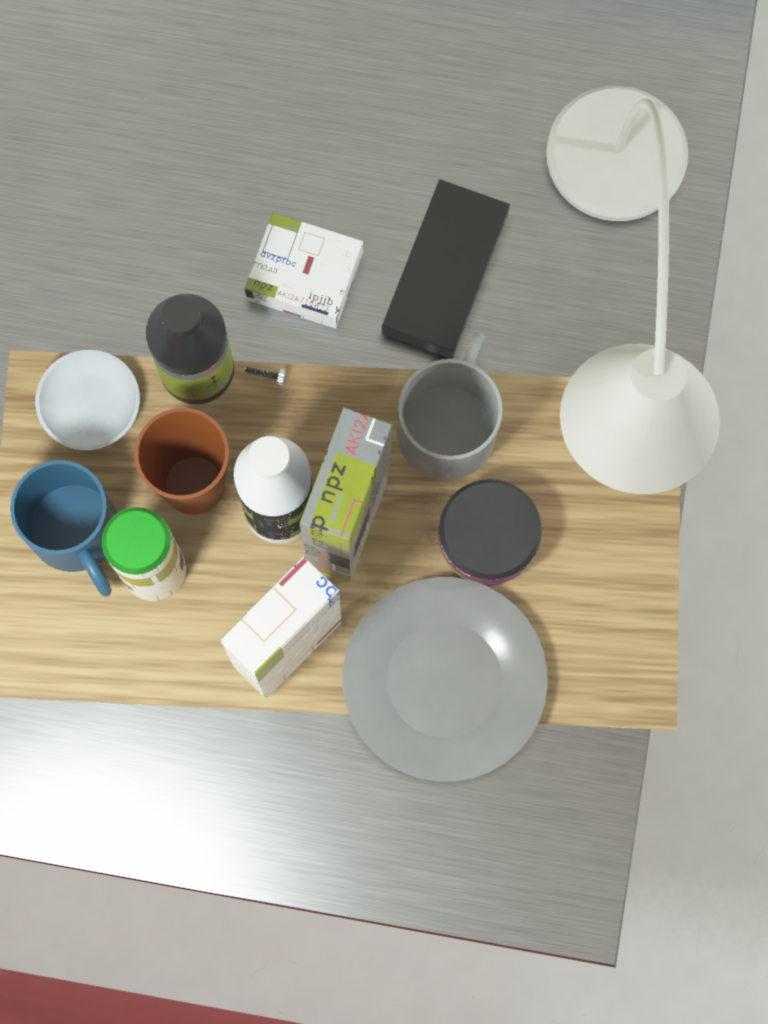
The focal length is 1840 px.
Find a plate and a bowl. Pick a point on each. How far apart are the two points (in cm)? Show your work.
Plate: pixel (444, 679), depth ≈ 151.7 cm
Bowl: pixel (87, 399), depth ≈ 156.3 cm
Offset across the image ≈ 38.2 cm
Depth offset = 156.3 - 151.7 = 4.6 cm
Straight-line distance = √(offset across the image² + depth offset²) = √(38.2² + 4.6²) = 38.5 cm
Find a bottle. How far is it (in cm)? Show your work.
Location: (190, 348)
Edges: (153, 359), (227, 338)
Apparent span = √((227 - 153)² + (359 - 338)²) = 77 px
Actual span ≈ 6.1 cm
Depth = focal length · actual span / apparent span = 1840 · 6.1 / 77 = 145.8 cm
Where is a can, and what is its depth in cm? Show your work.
Location: (144, 553)
Edges: (114, 569), (174, 539)
Apparent span = √((174 - 114)² + (569 - 539)²) = 67 px
Actual span ≈ 5.1 cm
Depth = focal length · actual span / apparent span = 1840 · 5.1 / 67 = 140.1 cm
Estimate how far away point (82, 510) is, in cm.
154.3
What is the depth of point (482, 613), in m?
1.523
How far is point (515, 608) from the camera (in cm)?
152.0
